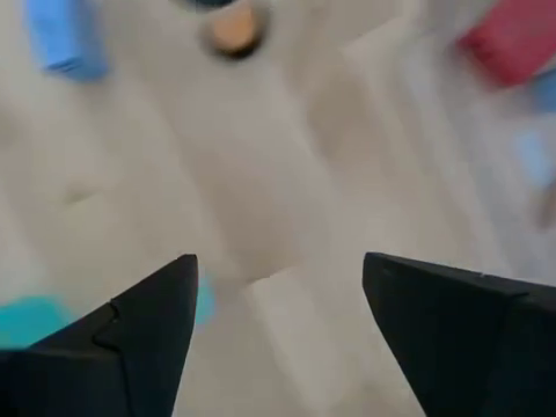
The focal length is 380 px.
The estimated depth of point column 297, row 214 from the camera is 277 mm.
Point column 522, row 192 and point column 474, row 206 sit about 33 mm from each other.
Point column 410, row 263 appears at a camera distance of 92 mm.
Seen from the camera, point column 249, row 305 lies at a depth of 286 mm.
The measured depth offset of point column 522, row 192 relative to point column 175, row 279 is 189 mm.
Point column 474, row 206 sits 274 mm from the camera.
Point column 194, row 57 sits 265 mm from the camera.
